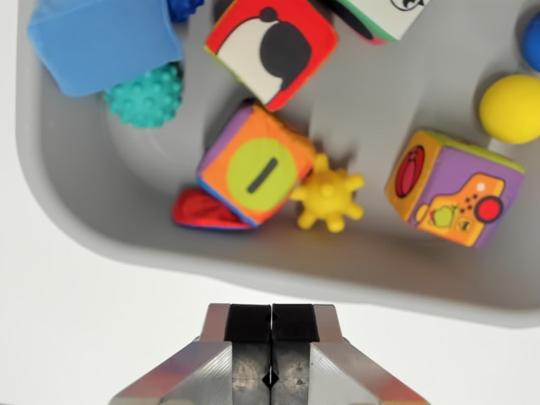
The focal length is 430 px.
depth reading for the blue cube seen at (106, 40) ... 12.2 inches
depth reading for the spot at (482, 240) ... 14.9 inches
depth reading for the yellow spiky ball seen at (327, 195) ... 15.0 inches
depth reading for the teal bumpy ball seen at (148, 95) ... 14.3 inches
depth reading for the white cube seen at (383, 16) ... 12.8 inches
